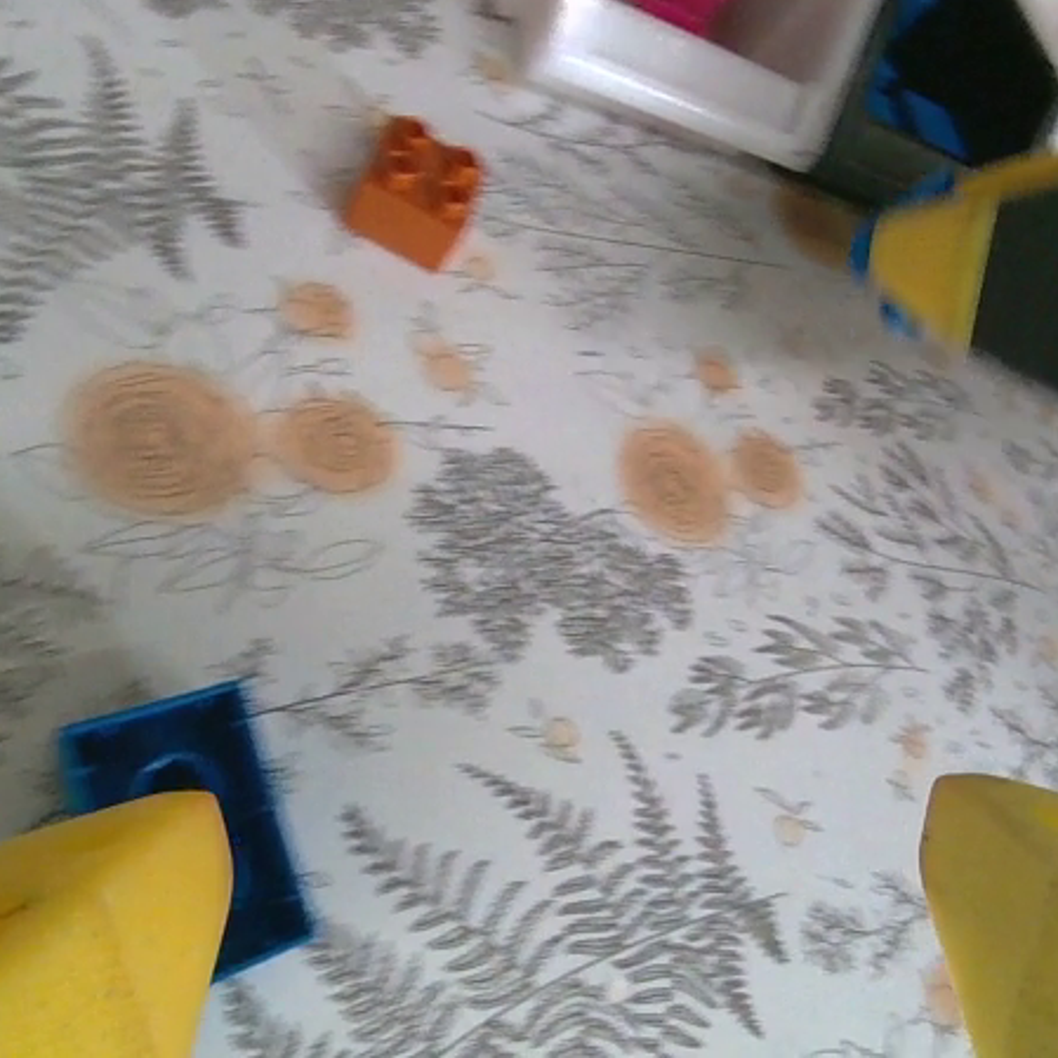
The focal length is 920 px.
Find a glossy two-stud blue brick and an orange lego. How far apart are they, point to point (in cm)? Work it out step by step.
Glossy two-stud blue brick: at (189, 741), depth ≈ 16.5 cm
Orange lego: at (415, 196), depth ≈ 25.3 cm
Gap across the image ≈ 12.9 cm
Depth gap = 25.3 − 16.5 = 8.8 cm
Straight-line distance = √(gap across the image² + depth gap²) = √(12.9² + 8.8²) = 15.6 cm
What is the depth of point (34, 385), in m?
0.197
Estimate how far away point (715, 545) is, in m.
0.281
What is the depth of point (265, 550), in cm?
20.8
